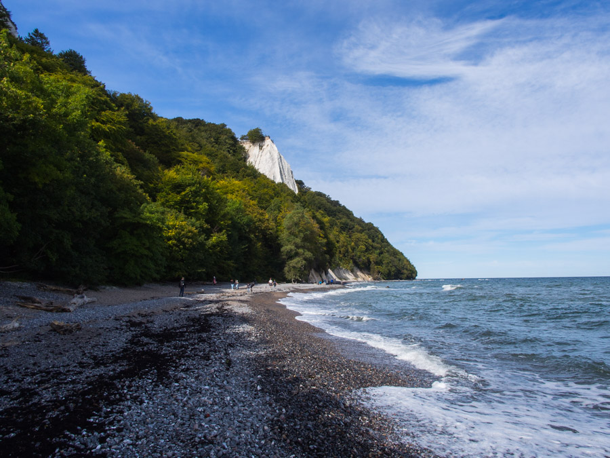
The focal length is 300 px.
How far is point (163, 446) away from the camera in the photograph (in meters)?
3.89

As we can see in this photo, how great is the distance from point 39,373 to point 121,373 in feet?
5.09

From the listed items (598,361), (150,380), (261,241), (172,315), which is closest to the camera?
(150,380)

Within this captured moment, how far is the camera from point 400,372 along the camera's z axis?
8.49m

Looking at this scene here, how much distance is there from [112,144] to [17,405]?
3739 centimetres

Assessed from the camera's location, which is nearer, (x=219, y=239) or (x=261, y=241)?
(x=219, y=239)

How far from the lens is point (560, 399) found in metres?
7.14

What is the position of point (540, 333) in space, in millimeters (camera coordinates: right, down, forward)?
(11958, 5299, 15148)

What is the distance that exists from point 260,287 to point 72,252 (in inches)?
1004

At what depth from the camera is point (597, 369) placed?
9.34 m

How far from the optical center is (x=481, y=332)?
15.1m

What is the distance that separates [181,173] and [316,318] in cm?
2696

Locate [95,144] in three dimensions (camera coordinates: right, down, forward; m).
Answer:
(-13.41, -5.37, 19.08)

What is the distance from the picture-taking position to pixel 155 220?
23391mm

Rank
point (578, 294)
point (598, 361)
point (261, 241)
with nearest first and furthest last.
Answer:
point (598, 361) < point (578, 294) < point (261, 241)

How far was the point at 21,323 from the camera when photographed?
10.1m

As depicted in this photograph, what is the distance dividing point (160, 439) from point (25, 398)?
2901 millimetres

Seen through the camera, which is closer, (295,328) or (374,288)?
(295,328)

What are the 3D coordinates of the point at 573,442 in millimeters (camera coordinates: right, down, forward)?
(4667, 3717, 5195)

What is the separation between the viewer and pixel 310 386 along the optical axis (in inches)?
258

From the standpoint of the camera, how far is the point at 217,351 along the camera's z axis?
8656mm

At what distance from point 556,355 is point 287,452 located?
39.0 feet

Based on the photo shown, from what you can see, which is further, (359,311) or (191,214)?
(191,214)
